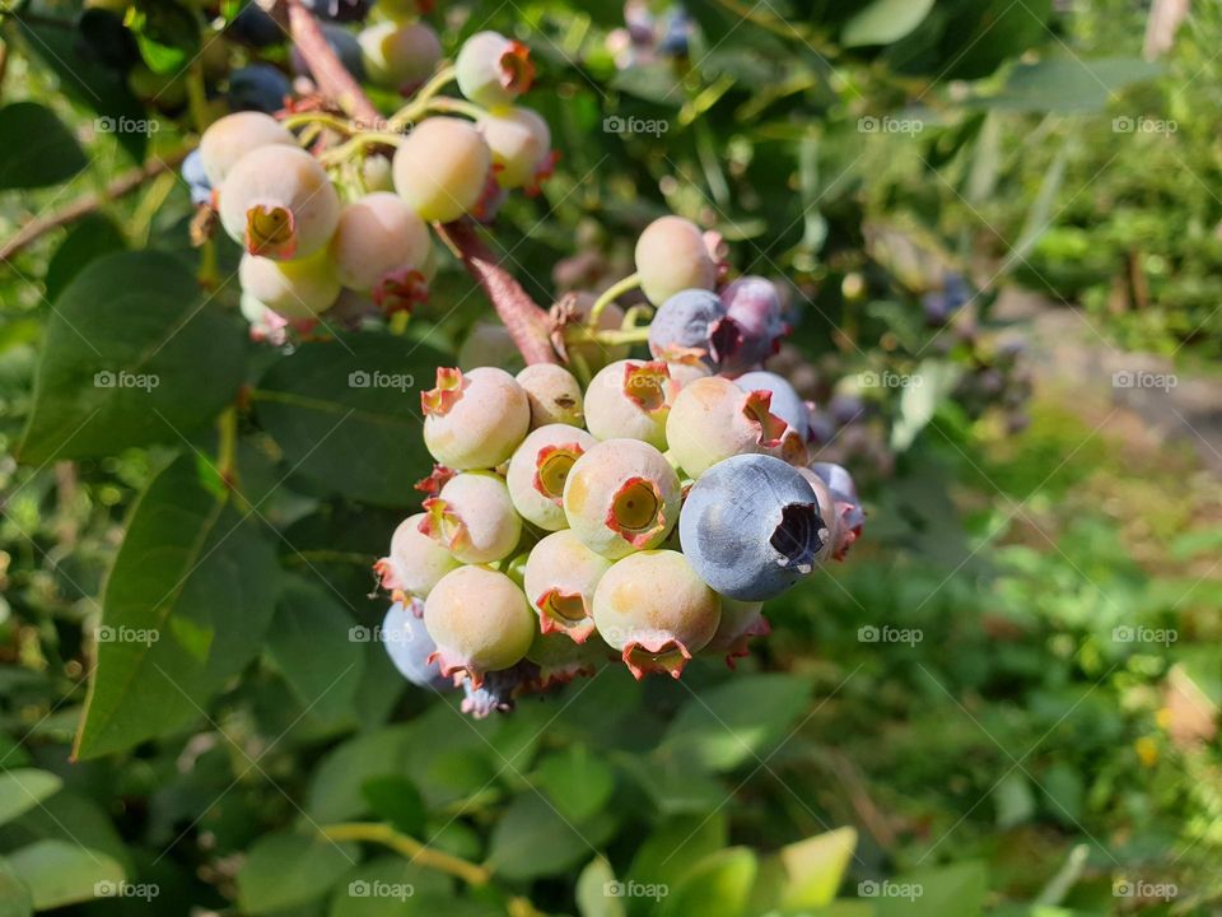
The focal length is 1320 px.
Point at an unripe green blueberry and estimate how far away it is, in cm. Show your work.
Position in the image: (656, 611)
Endpoints: (615, 563), (691, 655)
Span in the image = √((691 - 615)² + (655 - 563)²) = 119 px
Real span ≈ 1.2 cm
Depth = focal length × real span / span in the image = 1320 × 1.2 / 119 = 13.3 cm
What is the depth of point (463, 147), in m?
0.169
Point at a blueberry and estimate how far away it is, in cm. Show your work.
Position in the image: (752, 527)
Endpoints: (696, 480), (807, 575)
Span in the image = √((807 - 696)² + (575 - 480)²) = 146 px
Real span ≈ 1.5 cm
Depth = focal length × real span / span in the image = 1320 × 1.5 / 146 = 13.6 cm
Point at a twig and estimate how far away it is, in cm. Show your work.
Position in the image: (502, 293)
Endpoints: (451, 223), (553, 362)
Span in the image = √((553 - 451)² + (362 - 223)²) = 172 px
Real span ≈ 2.1 cm
Depth = focal length × real span / span in the image = 1320 × 2.1 / 172 = 16.1 cm
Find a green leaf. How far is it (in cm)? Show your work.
Position in the image: (176, 611)
Endpoints: (125, 746), (222, 494)
Span in the image = √((222 - 125)² + (746 - 494)²) = 270 px
Real span ≈ 3.8 cm
Depth = focal length × real span / span in the image = 1320 × 3.8 / 270 = 18.6 cm
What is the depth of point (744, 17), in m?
0.262
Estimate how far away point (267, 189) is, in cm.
16.1
